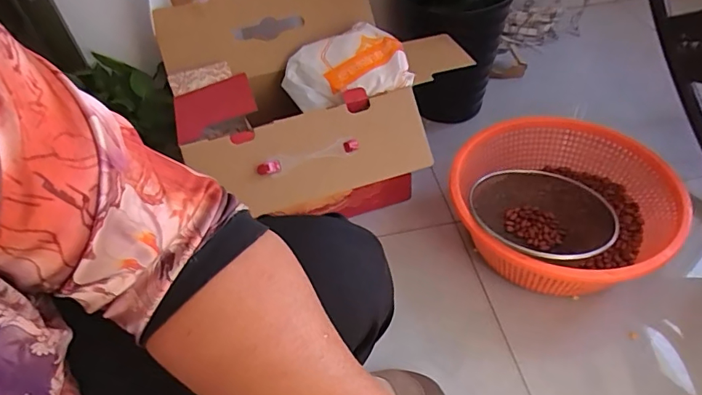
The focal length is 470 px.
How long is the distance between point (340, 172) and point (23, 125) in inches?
22.63

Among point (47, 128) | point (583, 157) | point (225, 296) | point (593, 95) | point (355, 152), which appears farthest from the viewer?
point (593, 95)

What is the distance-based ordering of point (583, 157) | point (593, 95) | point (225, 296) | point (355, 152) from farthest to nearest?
point (593, 95) → point (583, 157) → point (355, 152) → point (225, 296)

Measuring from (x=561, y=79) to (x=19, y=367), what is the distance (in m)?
1.297

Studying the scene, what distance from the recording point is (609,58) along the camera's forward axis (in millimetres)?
1200

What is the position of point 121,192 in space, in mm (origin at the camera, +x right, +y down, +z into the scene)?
(-120, -3, 247)

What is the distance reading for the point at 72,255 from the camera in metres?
0.239

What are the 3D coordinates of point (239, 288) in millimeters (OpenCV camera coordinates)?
(-66, 53, 278)

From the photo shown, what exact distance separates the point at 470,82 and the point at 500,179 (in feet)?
0.782

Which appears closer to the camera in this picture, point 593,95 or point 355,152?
point 355,152

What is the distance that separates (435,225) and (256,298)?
0.700 metres

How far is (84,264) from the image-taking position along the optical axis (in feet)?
0.809

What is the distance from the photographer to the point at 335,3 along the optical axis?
2.729ft

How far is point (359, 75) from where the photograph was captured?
2.530 feet

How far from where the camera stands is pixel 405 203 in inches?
38.75

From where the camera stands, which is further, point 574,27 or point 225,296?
point 574,27

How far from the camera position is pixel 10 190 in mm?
200

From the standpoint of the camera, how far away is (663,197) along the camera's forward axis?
0.799 meters

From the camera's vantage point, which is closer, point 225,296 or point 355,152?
point 225,296

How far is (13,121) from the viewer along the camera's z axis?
196 millimetres

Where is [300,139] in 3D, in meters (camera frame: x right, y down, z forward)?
(-0.080, -0.093, 0.757)

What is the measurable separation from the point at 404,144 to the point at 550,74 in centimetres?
69.7

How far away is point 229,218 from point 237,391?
0.103 m
